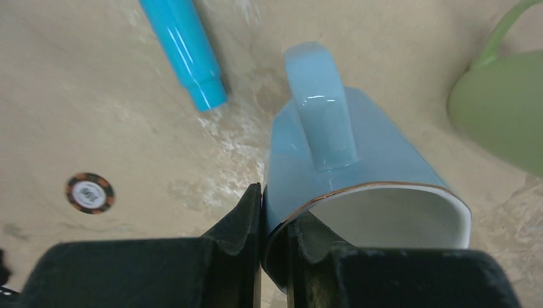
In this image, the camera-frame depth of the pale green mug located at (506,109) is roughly 17.4 cm.
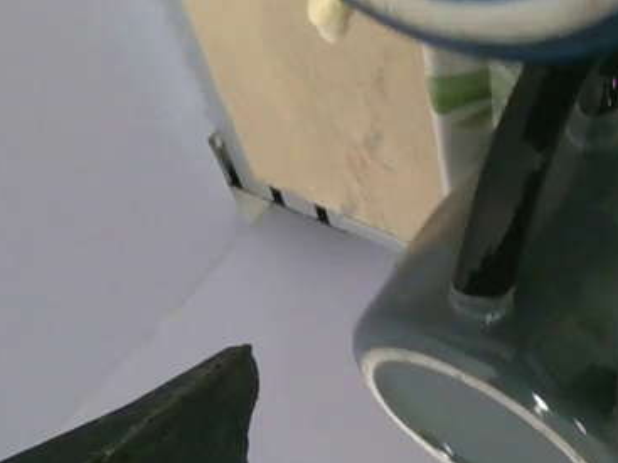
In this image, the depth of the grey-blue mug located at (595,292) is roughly 14.8 cm.
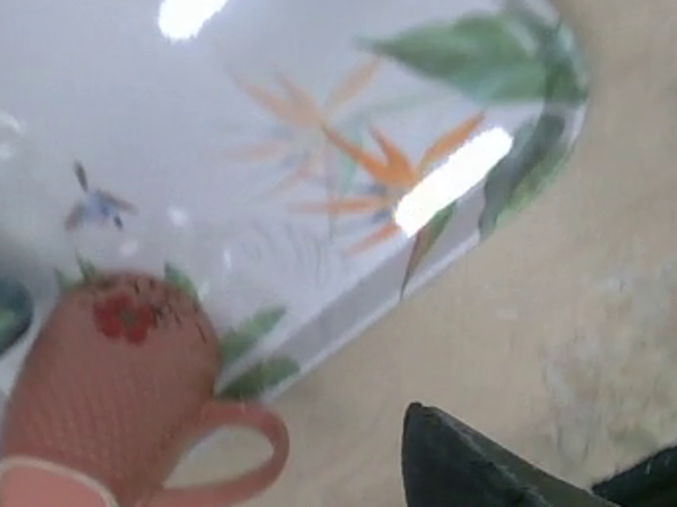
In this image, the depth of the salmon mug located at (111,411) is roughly 29.7 cm.
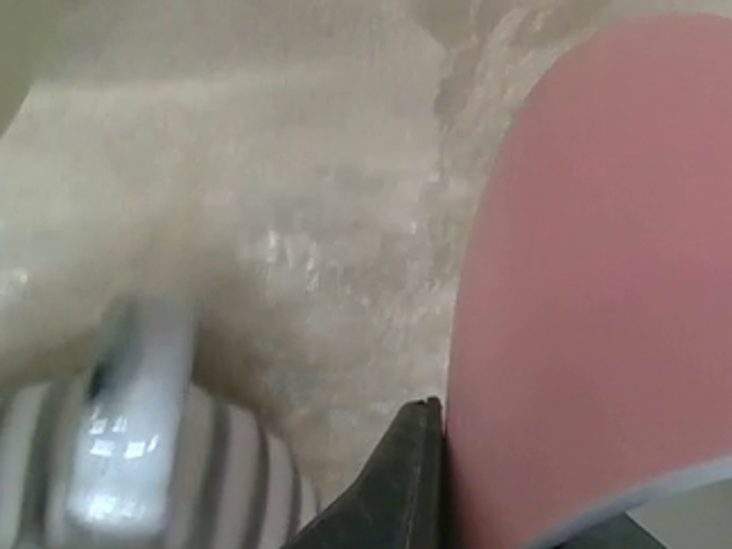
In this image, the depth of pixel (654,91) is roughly 12.8 cm.
